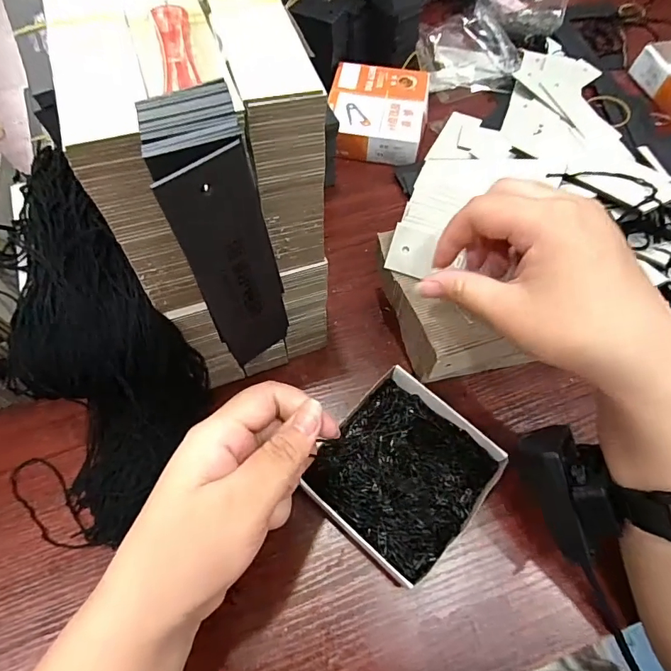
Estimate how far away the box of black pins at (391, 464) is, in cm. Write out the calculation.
Edge pixels: (458, 413), (351, 539)
Physical span: about 11.1 cm
Span in pixels = sqrt((458 - 351)^2 + (539 - 413)^2) = 165 px
Focal length: about 450 px
Distance from the camera = focal length * physical span / span in pixels = 450 * 11.1 / 165 = 30.3 cm
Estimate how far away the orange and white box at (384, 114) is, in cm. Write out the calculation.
Edge pixels: (378, 66), (378, 163)
Physical span: about 10.0 cm
Span in pixels = 163 - 66 = 97 px
Distance from the camera = focal length * physical span / span in pixels = 450 * 10.0 / 97 = 46.4 cm
